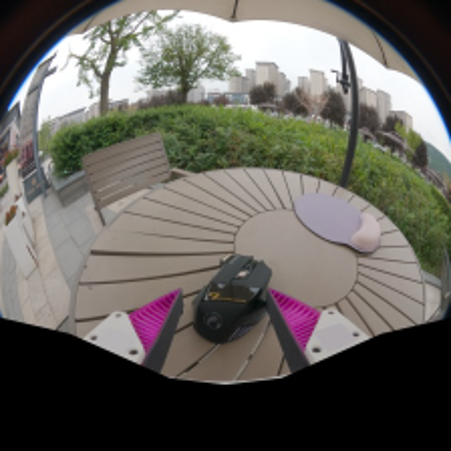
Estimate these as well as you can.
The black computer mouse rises 4.6 centimeters from the table.
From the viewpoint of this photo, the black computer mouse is 16.8 centimeters away.
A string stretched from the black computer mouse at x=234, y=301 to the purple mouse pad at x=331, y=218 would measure 32.6 centimeters.
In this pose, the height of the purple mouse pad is 2.5 centimeters.
